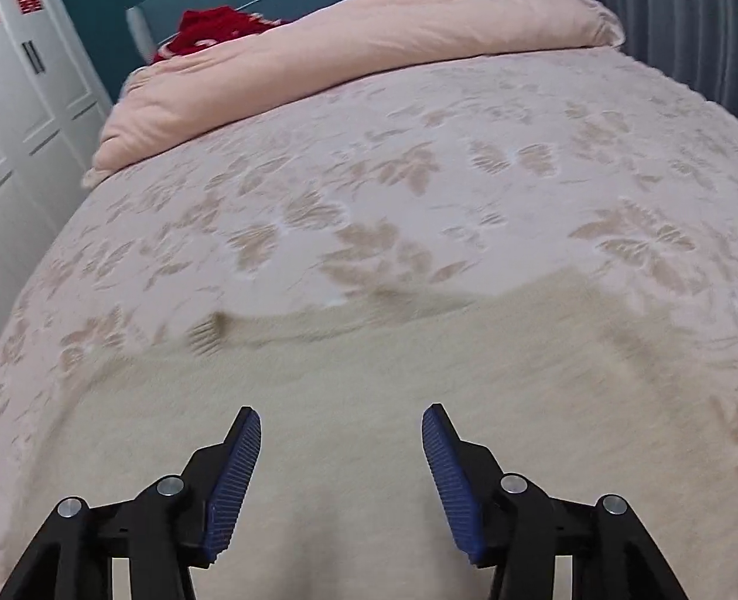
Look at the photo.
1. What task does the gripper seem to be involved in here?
It seems to be handling or folding a piece of clothing laid out on a bed.
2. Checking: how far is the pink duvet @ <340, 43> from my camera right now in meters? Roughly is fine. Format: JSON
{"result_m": 0.73}
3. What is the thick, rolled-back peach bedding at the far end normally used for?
It is normally used to keep someone warm while they sleep.
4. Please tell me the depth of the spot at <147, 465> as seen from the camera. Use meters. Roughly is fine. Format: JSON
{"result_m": 0.21}
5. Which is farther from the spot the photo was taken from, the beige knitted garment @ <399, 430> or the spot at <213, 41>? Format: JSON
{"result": "spot at <213, 41>"}
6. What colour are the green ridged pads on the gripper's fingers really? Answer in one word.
Blue.
